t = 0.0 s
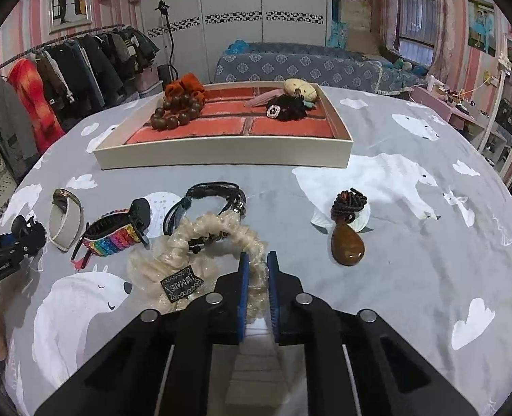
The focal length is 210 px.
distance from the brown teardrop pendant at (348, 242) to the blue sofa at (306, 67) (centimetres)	158
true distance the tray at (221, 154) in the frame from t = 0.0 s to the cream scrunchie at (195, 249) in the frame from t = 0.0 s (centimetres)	12
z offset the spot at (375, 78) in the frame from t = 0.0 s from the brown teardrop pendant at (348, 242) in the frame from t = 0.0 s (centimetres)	112
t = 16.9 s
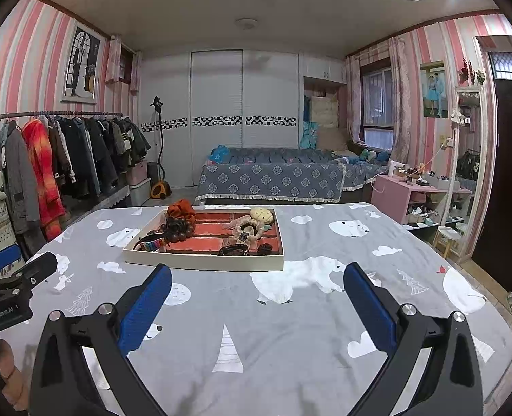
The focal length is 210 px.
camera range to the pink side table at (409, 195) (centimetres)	145
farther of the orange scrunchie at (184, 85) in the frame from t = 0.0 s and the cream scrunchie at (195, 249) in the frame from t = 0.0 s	orange scrunchie
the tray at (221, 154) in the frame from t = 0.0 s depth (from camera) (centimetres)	22
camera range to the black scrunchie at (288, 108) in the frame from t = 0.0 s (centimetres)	29
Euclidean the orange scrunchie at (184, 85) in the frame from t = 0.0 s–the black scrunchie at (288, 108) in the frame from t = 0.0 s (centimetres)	21
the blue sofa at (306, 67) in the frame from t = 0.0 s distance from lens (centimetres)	127
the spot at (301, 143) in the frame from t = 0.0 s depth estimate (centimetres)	20
